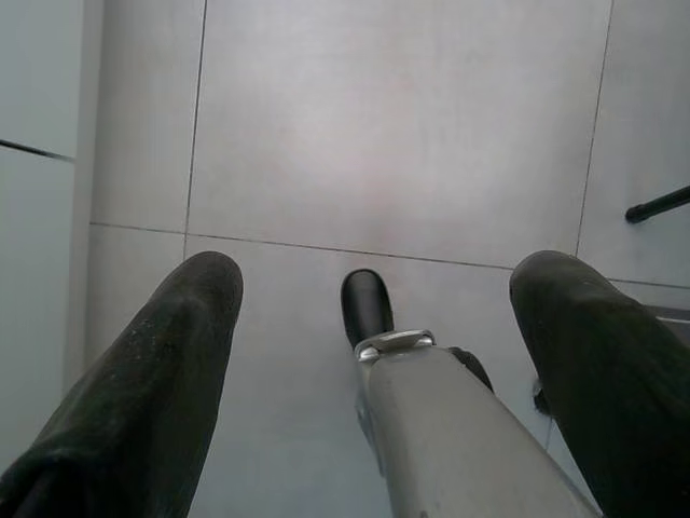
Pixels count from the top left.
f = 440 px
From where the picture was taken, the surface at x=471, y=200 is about 63.0 centimetres away.
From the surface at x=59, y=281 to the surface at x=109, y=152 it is 19.5 centimetres.
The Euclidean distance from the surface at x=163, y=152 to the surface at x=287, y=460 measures 48.0 centimetres.
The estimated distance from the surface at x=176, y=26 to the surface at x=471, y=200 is 48.3 centimetres.
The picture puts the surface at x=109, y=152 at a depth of 61.8 centimetres.
